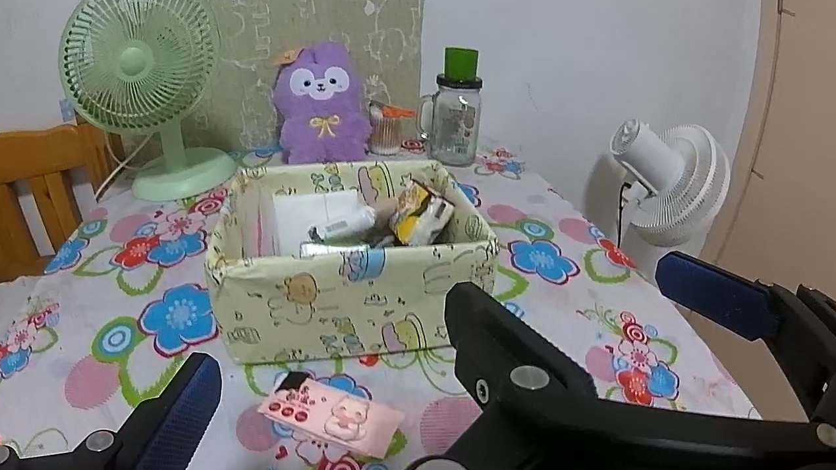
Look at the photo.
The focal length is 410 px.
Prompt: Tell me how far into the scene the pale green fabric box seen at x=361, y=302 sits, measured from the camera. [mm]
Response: 270 mm

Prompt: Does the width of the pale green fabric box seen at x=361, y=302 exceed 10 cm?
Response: yep

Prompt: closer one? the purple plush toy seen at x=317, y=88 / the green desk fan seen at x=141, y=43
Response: the green desk fan

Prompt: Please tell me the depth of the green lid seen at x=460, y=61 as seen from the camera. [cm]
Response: 55.4 cm

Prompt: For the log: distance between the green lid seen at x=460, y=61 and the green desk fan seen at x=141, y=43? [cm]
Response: 44.3 cm

